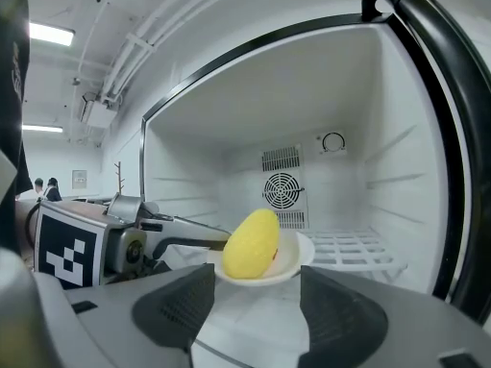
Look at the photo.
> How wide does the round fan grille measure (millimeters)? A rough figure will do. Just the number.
82
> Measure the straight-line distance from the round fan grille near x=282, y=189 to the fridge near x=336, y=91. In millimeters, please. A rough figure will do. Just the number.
211
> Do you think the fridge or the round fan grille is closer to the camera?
fridge
